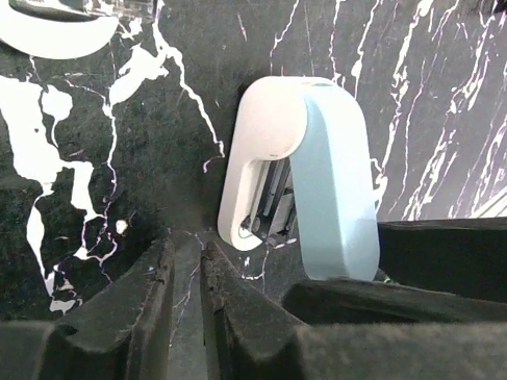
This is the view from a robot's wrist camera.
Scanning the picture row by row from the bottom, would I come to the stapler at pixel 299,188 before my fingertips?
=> No.
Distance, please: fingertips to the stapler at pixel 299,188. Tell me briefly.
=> The straight-line distance between the gripper tips and the stapler at pixel 299,188 is 4.2 centimetres.
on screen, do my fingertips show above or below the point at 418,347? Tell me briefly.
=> In the photo, the fingertips are above the point at 418,347.
